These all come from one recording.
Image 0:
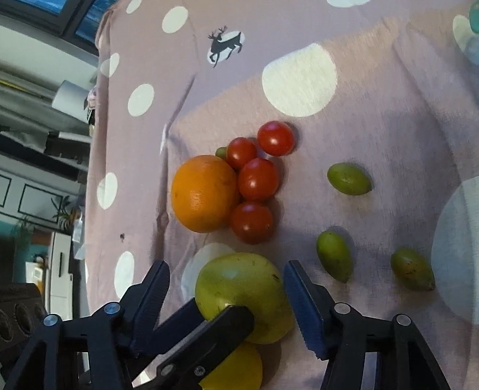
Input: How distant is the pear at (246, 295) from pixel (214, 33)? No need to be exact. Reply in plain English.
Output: In the real scene, pixel (214, 33) and the pear at (246, 295) are separated by 378 millimetres, point to point.
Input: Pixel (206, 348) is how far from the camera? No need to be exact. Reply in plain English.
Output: The estimated depth of pixel (206, 348) from the camera is 80 millimetres.
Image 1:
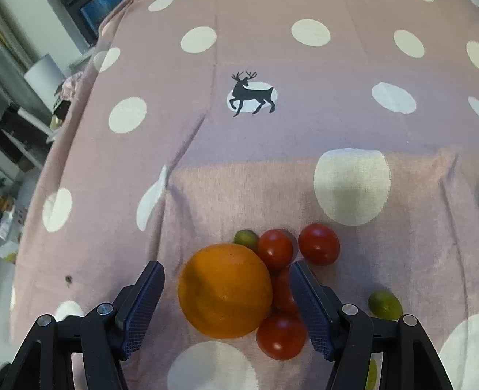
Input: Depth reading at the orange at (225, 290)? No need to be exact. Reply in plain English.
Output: The orange at (225, 290) sits 115 millimetres from the camera.
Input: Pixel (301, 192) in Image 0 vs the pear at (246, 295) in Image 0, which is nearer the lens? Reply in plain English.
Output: For pixel (301, 192) in Image 0 versus the pear at (246, 295) in Image 0, closer to the camera is the pear at (246, 295) in Image 0.
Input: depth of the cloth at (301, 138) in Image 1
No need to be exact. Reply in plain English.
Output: The cloth at (301, 138) in Image 1 sits 221 millimetres from the camera.
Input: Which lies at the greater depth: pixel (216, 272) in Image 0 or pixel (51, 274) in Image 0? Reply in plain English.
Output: Ranking pixel (216, 272) in Image 0 and pixel (51, 274) in Image 0 by depth, the farther comes out as pixel (51, 274) in Image 0.
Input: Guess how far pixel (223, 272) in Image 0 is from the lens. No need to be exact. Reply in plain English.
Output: The depth of pixel (223, 272) in Image 0 is 120 millimetres.
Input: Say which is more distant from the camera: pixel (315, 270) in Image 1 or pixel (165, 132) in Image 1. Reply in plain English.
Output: Of pixel (315, 270) in Image 1 and pixel (165, 132) in Image 1, the one sitting further away is pixel (165, 132) in Image 1.
